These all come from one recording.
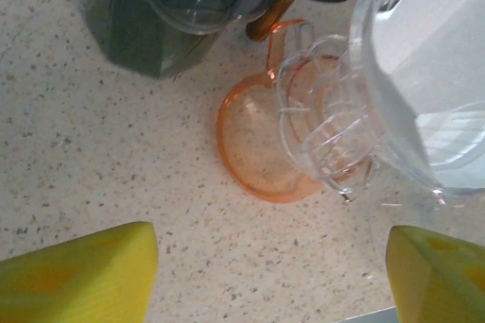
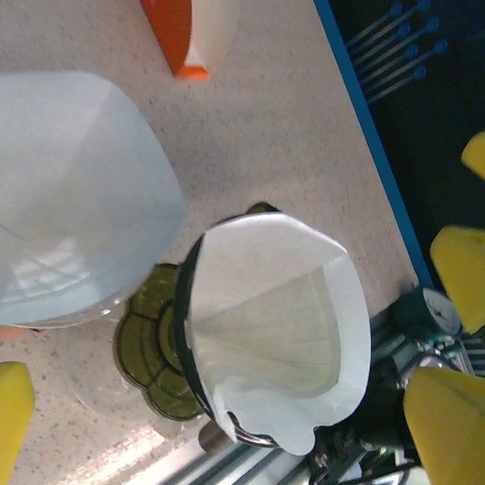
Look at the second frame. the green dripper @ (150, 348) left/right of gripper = left
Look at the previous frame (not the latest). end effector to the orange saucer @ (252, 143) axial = 182 millimeters
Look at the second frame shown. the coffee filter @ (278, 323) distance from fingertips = 125 millimeters
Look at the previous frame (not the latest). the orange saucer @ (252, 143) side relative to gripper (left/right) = left
